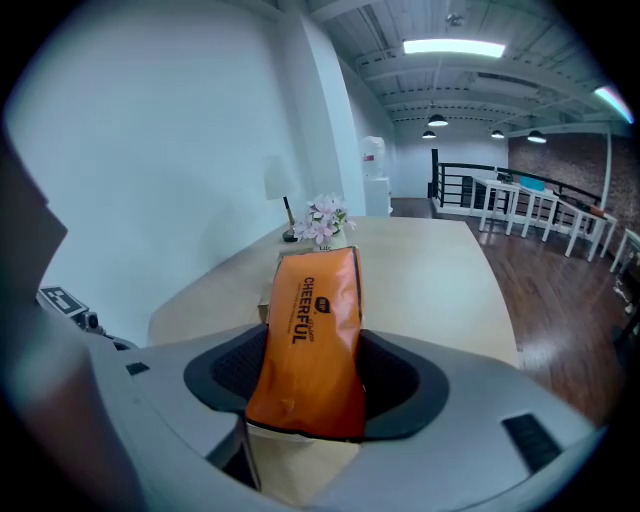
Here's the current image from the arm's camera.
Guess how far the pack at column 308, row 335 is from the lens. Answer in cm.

Approximately 9.4 centimetres

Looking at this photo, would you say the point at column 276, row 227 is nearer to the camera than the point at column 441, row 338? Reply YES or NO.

NO

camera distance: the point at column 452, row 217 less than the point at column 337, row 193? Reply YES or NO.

NO

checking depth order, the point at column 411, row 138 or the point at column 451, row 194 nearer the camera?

The point at column 451, row 194

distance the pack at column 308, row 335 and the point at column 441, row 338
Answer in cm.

Approximately 26.9 centimetres

